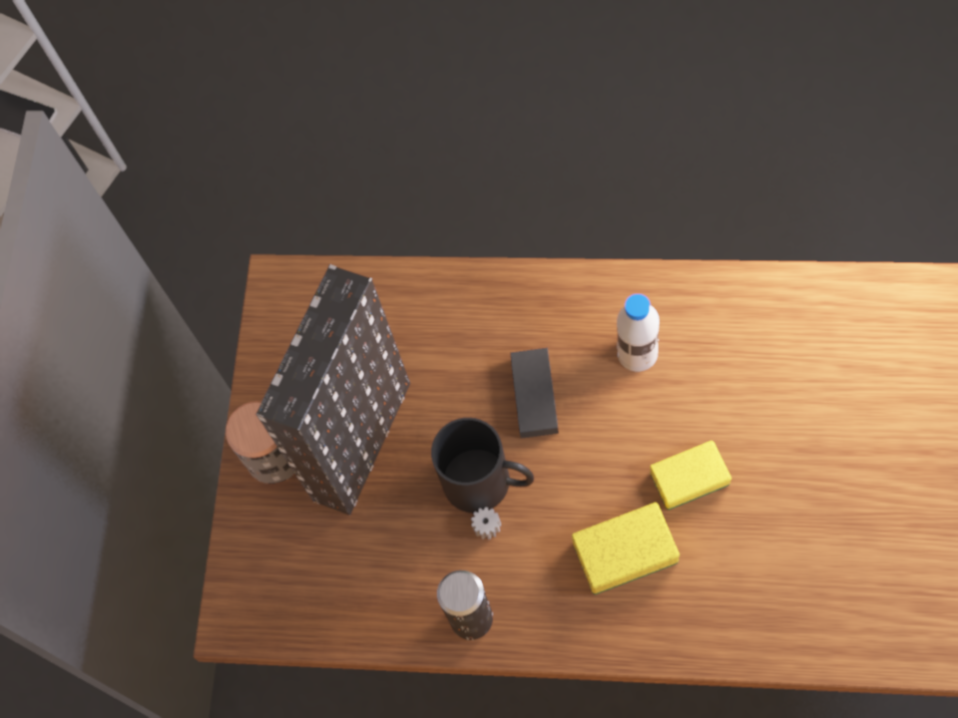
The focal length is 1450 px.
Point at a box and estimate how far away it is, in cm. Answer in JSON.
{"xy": [336, 390], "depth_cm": 163.5}
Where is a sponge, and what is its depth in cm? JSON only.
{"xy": [690, 475], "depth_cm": 179.3}
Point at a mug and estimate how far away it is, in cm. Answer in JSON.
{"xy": [472, 461], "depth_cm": 185.1}
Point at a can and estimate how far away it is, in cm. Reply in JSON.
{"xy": [256, 446], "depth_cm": 177.3}
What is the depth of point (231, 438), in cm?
178.1
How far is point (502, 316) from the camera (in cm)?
193.2
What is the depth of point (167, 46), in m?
2.991
